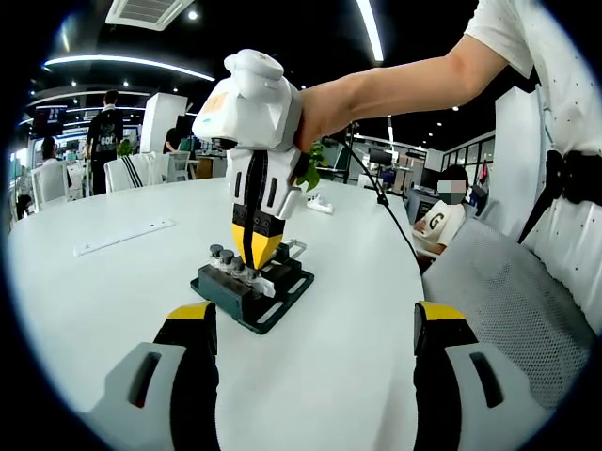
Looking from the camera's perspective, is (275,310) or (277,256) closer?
(275,310)

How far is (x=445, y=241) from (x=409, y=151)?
543.2 cm

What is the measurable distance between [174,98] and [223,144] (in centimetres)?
625.2

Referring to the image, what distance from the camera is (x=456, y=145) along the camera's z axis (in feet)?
14.353

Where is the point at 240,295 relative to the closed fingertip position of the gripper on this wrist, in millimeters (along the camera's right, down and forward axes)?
(-80, 22, 79)

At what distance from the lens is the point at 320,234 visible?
0.537 metres

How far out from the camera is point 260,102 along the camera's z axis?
0.121 meters

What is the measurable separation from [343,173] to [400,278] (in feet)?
5.808

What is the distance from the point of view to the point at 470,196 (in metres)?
2.085

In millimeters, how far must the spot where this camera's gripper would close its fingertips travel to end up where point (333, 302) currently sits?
174

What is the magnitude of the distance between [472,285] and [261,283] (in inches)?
12.45

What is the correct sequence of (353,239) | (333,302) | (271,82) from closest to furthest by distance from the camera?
(271,82) → (333,302) → (353,239)

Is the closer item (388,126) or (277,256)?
(277,256)

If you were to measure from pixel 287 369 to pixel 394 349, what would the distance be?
0.426ft

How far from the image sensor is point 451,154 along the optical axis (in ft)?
15.281

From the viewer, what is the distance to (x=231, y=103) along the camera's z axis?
0.110m

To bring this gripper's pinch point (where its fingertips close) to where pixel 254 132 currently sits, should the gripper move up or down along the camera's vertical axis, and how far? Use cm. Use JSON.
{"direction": "up", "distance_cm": 12.3}

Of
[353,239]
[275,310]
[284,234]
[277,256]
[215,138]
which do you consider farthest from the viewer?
[353,239]

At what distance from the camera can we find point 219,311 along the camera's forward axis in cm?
21.3

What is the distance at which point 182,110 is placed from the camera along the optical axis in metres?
4.123

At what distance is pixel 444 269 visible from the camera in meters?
0.319

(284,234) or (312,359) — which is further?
(284,234)

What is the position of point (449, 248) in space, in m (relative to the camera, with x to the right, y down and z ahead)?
(0.284, 0.057, 0.336)

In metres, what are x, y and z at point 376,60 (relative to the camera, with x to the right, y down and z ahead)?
(0.907, -2.219, 1.973)

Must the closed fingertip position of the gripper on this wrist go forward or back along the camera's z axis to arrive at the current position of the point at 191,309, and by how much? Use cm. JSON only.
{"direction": "back", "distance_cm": 2.8}

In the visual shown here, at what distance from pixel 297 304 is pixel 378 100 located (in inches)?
10.49

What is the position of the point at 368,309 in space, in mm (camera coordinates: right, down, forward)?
(85, 132, 265)
